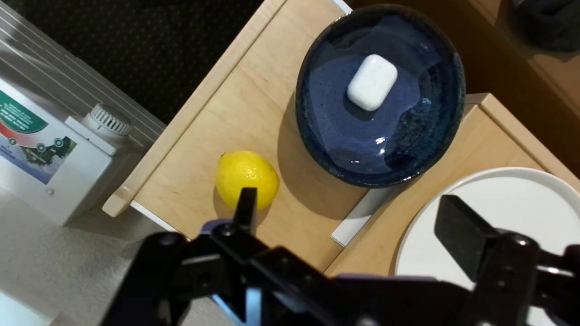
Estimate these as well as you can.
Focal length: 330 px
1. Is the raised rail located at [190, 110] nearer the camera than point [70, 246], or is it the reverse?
the raised rail located at [190, 110]
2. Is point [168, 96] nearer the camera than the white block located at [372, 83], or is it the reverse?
the white block located at [372, 83]
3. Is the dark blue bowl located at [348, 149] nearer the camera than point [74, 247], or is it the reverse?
the dark blue bowl located at [348, 149]
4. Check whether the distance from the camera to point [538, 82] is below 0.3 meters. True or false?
false
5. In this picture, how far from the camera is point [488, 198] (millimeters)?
406 millimeters
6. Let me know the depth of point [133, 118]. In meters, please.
0.727 meters
